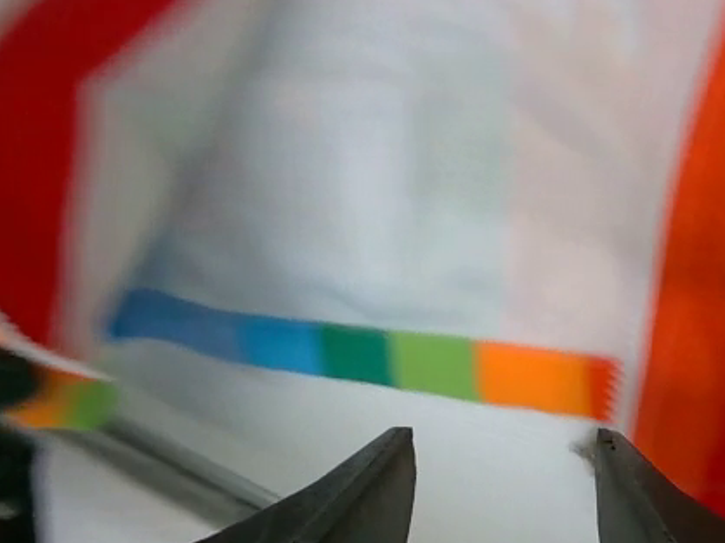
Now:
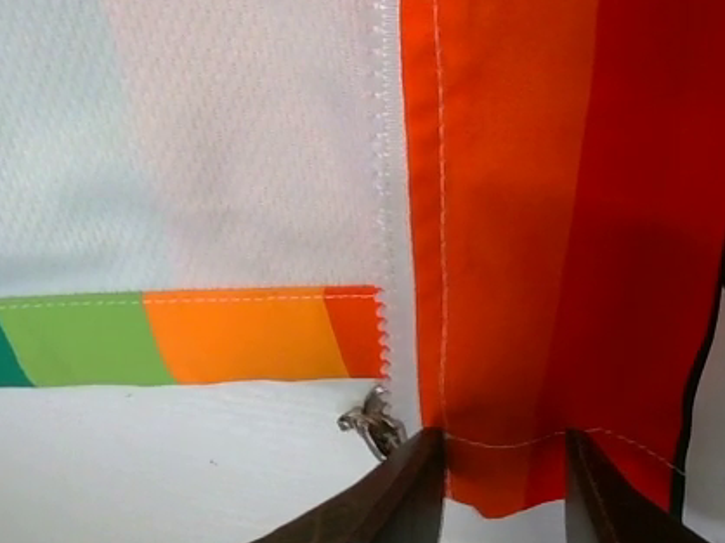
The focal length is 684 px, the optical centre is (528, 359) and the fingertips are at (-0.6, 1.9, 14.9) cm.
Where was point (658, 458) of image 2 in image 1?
out of view
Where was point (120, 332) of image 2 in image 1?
[455, 361]
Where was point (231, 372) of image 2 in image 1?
[515, 399]
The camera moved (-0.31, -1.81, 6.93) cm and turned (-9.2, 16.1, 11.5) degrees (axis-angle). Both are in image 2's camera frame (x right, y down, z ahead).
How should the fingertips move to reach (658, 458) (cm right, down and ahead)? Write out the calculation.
In image 1: out of view, so can't triangulate
Estimated depth ≈ 15.7 cm
Right of the camera = (x − centre x) × depth / focal length = (658 − 528) × 15.7 / 684 = 3.0 cm
Down from the camera = (y − centre y) × depth / focal length = (458 − 359) × 15.7 / 684 = 2.3 cm
From the fingertips = (right, down, depth) − fingertips = (3.0, 2.3, 15.7) − (-0.6, 1.9, 14.9) = (3.6, 0.4, 0.8) cm
Between the fingers? maybe
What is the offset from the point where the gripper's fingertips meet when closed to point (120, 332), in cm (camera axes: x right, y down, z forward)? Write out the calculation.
In image 1: (455, 361)
Lens distortion: small
Without the rotation = (455, 361) rotated by (9.2, -16.1, -11.5) degrees = (238, 283)
Shift in x = 238 − 120 = 118 px
Pixels from centre = 238 − 528 = -290 px
Depth = (focal length × move right − pixels from centre × move ahead) / shift = (684 × (-0.31) − (-290) × 6.93) / 118 = (-212.04 − (-2009.7)) / 118 = 1797.66 / 118 = 15.2 cm
Right of the camera ≈ -9.2 cm
Down from the camera ≈ -0.6 cm
From the fingertips = (right, down, depth) − fingertips = (-9.2, -0.6, 15.2) − (-0.6, 1.9, 14.9) = (-8.6, -2.5, 0.3) cm
Between the fingers? no
